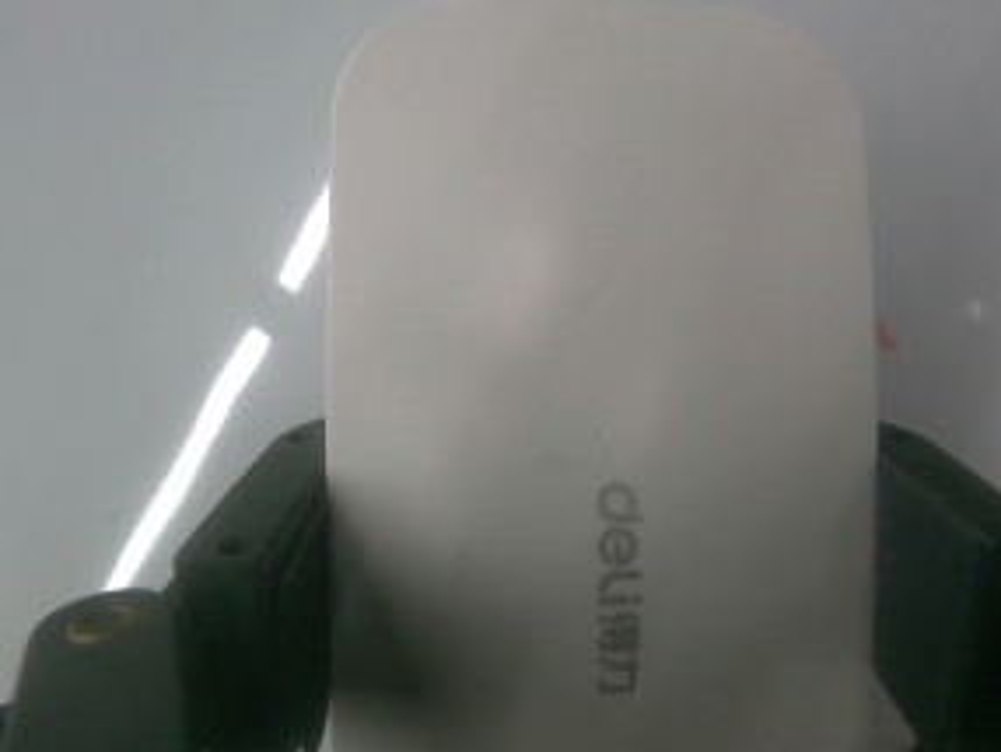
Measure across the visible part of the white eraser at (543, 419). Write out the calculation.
Actual size ~ 5.9 cm
Edge pixels: (327, 419), (876, 419)
Apparent size = 876 - 327 = 549 px
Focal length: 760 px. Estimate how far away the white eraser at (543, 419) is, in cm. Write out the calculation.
Depth = focal length * actual size / apparent size = 760 * 5.9 / 549 = 8.2 cm
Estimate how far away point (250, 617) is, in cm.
6.7
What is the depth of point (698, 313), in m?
0.080
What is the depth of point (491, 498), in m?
0.079
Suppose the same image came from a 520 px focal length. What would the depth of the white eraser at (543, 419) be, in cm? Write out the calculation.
Depth = focal length * actual size / apparent size = 520 * 5.9 / 549 = 5.6 cm
